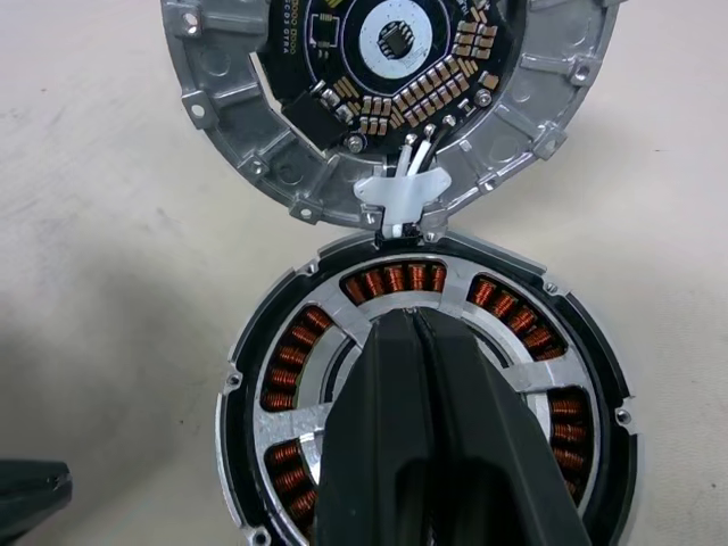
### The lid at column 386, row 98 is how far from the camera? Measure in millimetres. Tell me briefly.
From the viewpoint of this photo, the lid at column 386, row 98 is 105 mm away.

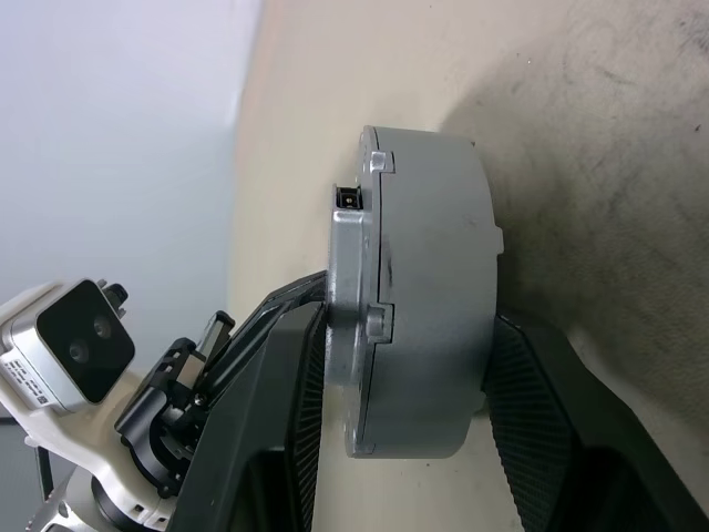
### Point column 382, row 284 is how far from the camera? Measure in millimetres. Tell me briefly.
From the viewpoint of this photo, point column 382, row 284 is 83 mm away.

